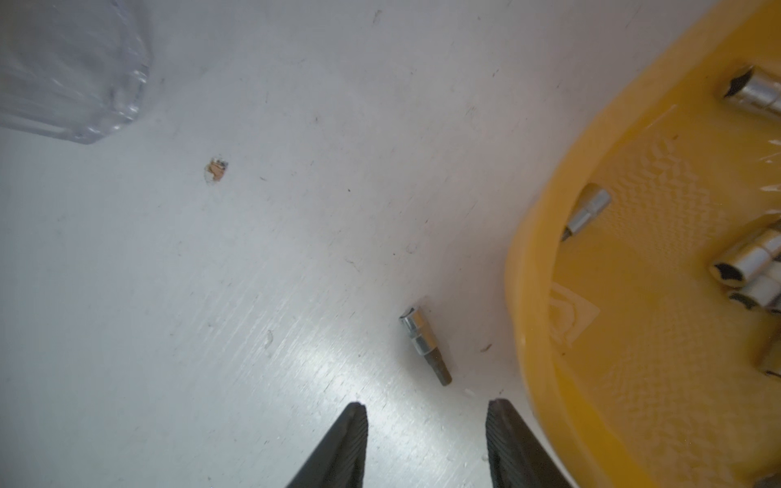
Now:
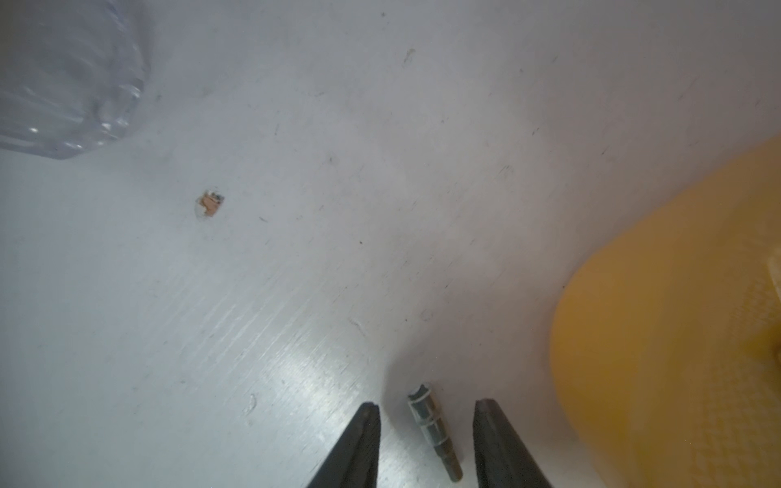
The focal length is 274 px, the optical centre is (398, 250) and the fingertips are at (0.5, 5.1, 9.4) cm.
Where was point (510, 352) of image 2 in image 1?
[487, 274]
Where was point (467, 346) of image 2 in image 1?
[448, 272]
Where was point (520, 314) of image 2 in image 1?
[492, 238]
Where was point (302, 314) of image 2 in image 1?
[304, 258]
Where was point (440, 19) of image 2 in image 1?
out of view
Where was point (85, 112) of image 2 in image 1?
[102, 99]
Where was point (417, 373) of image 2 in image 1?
[407, 299]
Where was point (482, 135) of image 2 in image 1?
[448, 81]
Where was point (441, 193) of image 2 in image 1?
[415, 138]
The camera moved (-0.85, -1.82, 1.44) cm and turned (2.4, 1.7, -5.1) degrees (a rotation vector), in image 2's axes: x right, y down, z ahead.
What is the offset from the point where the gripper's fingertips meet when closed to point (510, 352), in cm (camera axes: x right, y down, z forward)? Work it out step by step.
Match in image 1: (487, 274)
Lens distortion: small
Corrected for the turn = (487, 274) rotated by (-2.4, -1.7, 5.1) degrees = (476, 293)
Parallax in y = 293 − 352 = -59 px
Pixels from centre = 293 − 250 = 43 px
Depth = (focal length × move down − pixels from centre × move ahead) ÷ parallax = (274 × (-1.82) − 43 × 1.44) ÷ (-59) = (-498.68 − 61.92) ÷ (-59) = -560.6 ÷ (-59) = 9.5 cm
Right of the camera ≈ 3.9 cm
Down from the camera ≈ 3.3 cm
Offset = (right, down, depth) − fingertips = (3.9, 3.3, 9.5) − (0.5, 5.1, 9.4) = (3.4, -1.8, 0.1) cm
Between the fingers? maybe
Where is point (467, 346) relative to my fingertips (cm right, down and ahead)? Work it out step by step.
Match in image 1: (448, 272)
Lens distortion: small
Corrected for the turn = (448, 272) rotated by (-2.4, -1.7, 5.1) degrees = (437, 287)
Parallax in y = 287 − 346 = -59 px
Pixels from centre = 287 − 250 = 37 px
Depth = (focal length × move down − pixels from centre × move ahead) ÷ parallax = (274 × (-1.82) − 37 × 1.44) ÷ (-59) = (-498.68 − 53.28) ÷ (-59) = -551.96 ÷ (-59) = 9.4 cm
Right of the camera ≈ 2.4 cm
Down from the camera ≈ 3.1 cm
Offset = (right, down, depth) − fingertips = (2.4, 3.1, 9.4) − (0.5, 5.1, 9.4) = (1.9, -2.0, 0.0) cm
Between the fingers? no
